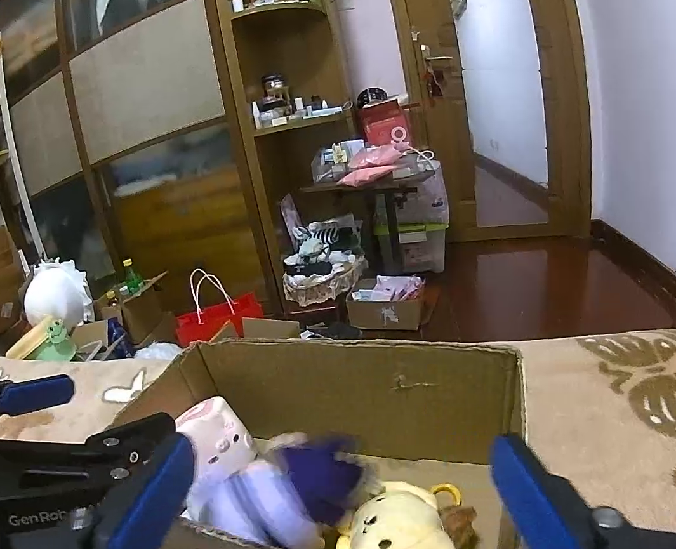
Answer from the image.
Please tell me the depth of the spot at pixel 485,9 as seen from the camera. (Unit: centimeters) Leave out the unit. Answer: 147
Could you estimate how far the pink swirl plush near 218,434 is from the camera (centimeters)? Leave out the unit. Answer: 23
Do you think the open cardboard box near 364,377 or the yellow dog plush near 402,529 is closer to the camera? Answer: yellow dog plush
